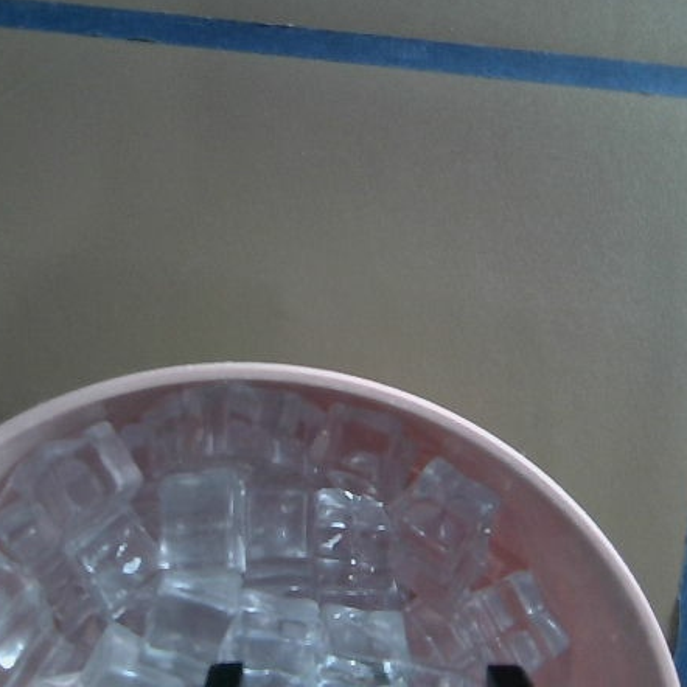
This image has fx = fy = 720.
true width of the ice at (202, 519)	2.3 cm
